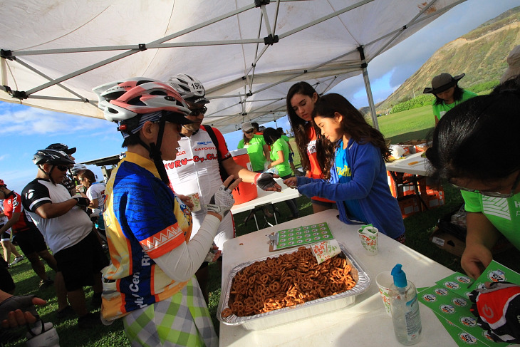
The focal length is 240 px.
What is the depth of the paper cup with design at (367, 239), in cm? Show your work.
Endpoints: (367, 225), (372, 255)
Actual size ≈ 19.4 cm
Size in pixels = √((372 - 367)² + (255 - 225)²) = 30 px
Distance = focal length · actual size / size in pixels = 240 · 19.4 / 30 = 155.2 cm
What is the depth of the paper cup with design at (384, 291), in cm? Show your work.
Endpoints: (382, 271), (390, 316)
Actual size ≈ 20.0 cm
Size in pixels = √((390 - 382)² + (316 - 271)²) = 46 px
Distance = focal length · actual size / size in pixels = 240 · 20.0 / 46 = 104.3 cm
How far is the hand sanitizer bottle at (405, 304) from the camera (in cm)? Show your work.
Endpoints: (398, 264), (410, 345)
Actual size ≈ 30.2 cm
Size in pixels = √((410 - 398)² + (345 - 264)²) = 82 px
Distance = focal length · actual size / size in pixels = 240 · 30.2 / 82 = 88.4 cm
